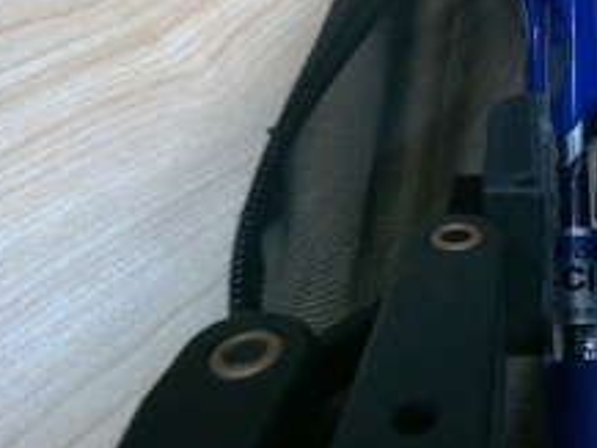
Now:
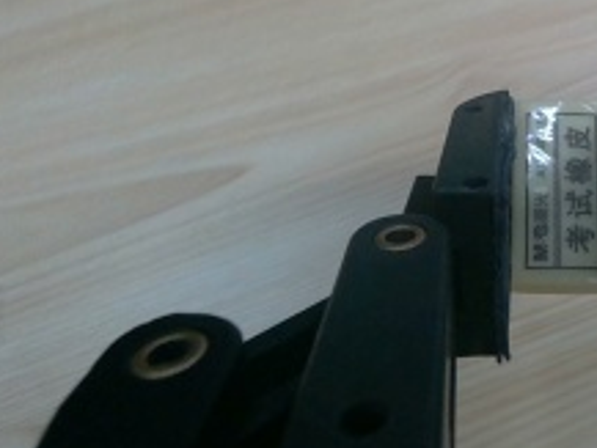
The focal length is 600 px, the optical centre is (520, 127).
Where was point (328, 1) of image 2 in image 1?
out of view
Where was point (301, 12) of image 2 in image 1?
out of view
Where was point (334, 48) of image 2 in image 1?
out of view
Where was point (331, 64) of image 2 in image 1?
out of view
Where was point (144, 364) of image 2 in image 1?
on the gripper
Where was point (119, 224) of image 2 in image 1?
out of view
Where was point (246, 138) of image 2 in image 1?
out of view
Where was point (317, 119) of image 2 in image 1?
out of view
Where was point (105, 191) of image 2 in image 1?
out of view
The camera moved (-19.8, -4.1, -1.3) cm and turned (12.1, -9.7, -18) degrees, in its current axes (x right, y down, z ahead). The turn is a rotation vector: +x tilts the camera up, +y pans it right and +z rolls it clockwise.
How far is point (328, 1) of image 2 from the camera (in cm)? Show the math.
In image 1: out of view, so can't triangulate
Depth by eye ≈ 20.7 cm
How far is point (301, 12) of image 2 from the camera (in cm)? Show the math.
In image 1: out of view, so can't triangulate
Depth by eye ≈ 20.4 cm
